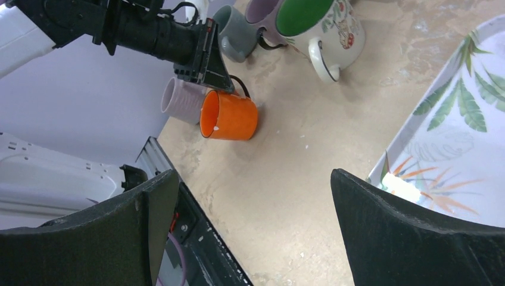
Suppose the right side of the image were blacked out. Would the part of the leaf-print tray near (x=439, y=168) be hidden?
yes
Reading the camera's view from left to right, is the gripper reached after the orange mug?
yes
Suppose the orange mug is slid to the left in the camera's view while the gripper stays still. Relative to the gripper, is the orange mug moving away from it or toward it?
away from it
